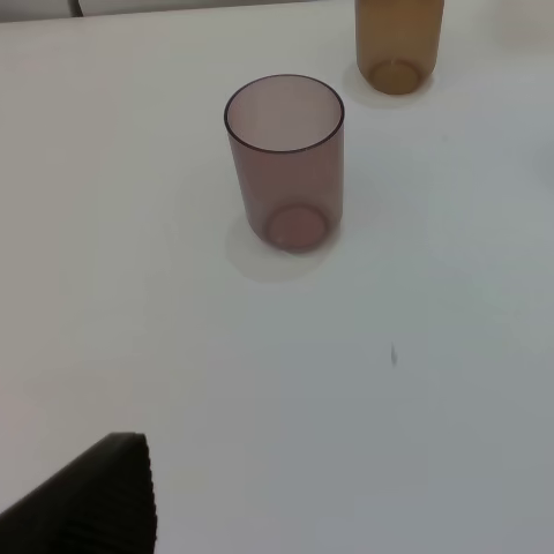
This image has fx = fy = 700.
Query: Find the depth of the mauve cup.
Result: 14.8 inches
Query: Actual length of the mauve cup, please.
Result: 4.1 inches
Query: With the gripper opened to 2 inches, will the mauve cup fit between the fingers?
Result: no
